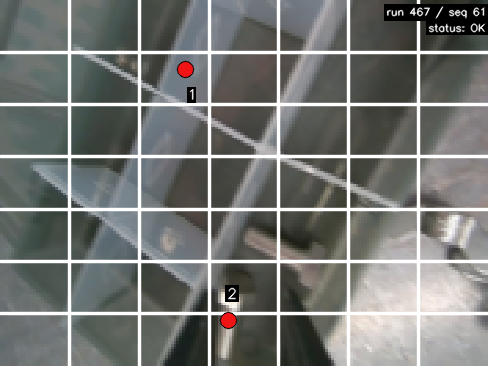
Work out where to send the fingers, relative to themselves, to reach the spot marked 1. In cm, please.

Left by 3.3 centimetres, up by 7.4 centimetres and forward by 8.5 centimetres.

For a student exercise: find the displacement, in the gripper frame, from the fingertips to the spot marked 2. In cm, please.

Left by 1.0 centimetres, down by 6.0 centimetres and forward by 3.4 centimetres.

